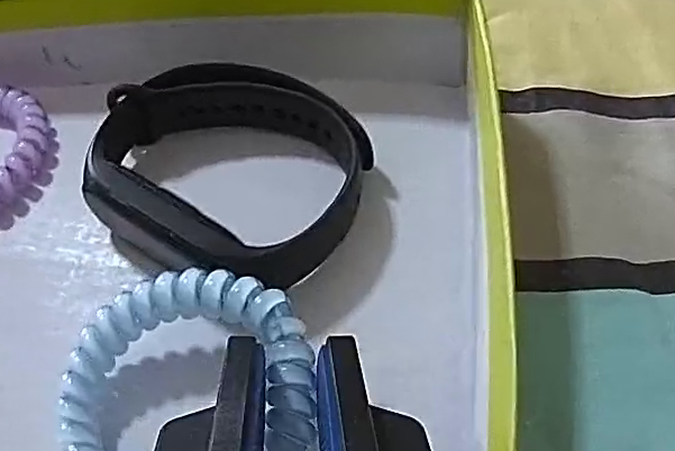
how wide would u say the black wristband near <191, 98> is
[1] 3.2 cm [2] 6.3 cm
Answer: 2
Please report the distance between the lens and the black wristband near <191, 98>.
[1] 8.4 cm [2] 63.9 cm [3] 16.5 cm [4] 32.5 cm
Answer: 3
